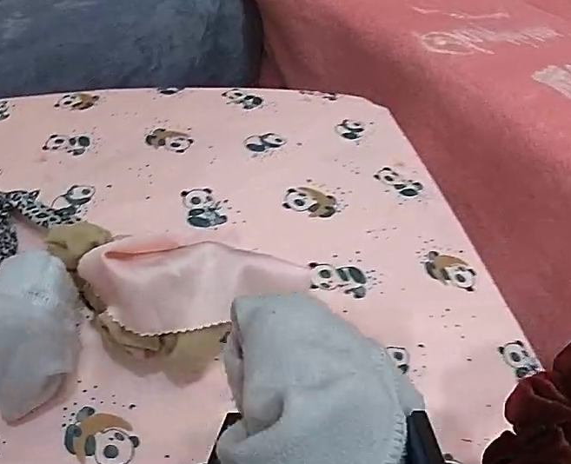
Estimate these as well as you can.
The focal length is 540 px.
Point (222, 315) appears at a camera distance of 24 centimeters.
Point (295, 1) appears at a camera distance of 61 centimeters.
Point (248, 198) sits 35 centimeters from the camera.
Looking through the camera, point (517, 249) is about 46 centimeters away.
